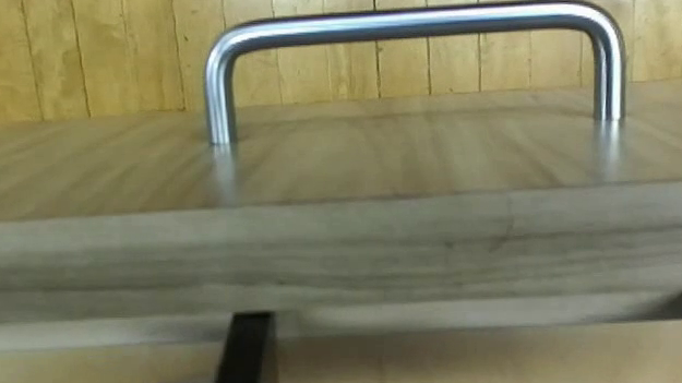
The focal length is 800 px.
### Depth of the point at (x=231, y=345) from the viewer, in centimeters? Leave out the unit.
13.5

### Tell me the distance from the camera to the point at (x=380, y=321). Measure in centimeters. Leave out the unit.
14.7

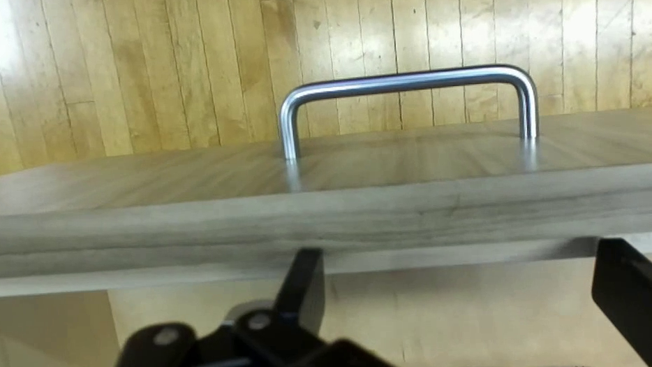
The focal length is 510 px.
### Depth of the point at (x=156, y=119) from the viewer, in centimeters? Leave out the unit.
99.3

### Tell me the distance from the camera to the point at (x=40, y=129). Measure in centimeters. Leave out the unit.
102.8

